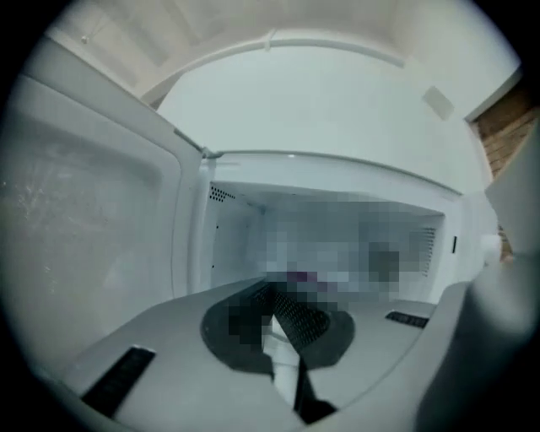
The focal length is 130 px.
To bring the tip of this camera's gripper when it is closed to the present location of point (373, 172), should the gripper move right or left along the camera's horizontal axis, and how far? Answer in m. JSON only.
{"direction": "right", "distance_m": 0.077}

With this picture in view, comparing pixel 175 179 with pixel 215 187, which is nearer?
pixel 175 179

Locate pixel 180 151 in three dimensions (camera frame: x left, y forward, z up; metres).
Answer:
(0.074, 0.085, 0.052)

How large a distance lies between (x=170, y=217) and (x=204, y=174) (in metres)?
0.050

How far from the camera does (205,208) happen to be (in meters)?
0.116

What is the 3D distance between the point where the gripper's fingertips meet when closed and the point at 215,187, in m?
0.107

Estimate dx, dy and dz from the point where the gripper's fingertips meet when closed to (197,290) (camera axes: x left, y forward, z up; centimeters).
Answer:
(8.7, 0.5, -2.9)

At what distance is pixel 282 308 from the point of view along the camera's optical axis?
8.8 cm

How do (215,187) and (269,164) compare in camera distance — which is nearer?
(269,164)

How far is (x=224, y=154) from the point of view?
11.3 cm

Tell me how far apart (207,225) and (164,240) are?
43mm

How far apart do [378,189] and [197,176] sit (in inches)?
6.26

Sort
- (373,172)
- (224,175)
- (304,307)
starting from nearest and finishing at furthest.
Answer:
1. (304,307)
2. (373,172)
3. (224,175)

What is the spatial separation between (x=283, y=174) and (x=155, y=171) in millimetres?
97

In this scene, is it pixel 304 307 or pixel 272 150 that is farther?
pixel 272 150

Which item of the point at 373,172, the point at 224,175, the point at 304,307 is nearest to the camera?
the point at 304,307

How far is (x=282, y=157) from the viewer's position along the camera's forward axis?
0.101 metres

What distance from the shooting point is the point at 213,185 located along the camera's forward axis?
121 millimetres

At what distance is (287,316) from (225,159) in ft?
0.476

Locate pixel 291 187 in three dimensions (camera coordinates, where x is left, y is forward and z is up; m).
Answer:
(-0.017, 0.104, 0.023)

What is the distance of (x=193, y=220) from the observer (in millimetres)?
109

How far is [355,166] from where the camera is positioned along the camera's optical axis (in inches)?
3.48

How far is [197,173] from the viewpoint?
107 mm

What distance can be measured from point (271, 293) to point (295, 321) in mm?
30

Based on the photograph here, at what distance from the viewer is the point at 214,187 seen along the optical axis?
12.4 cm

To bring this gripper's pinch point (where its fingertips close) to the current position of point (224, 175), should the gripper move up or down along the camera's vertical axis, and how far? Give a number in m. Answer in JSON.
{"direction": "up", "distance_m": 0.090}

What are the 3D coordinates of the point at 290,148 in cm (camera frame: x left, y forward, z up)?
(-1.6, 9.8, 5.5)
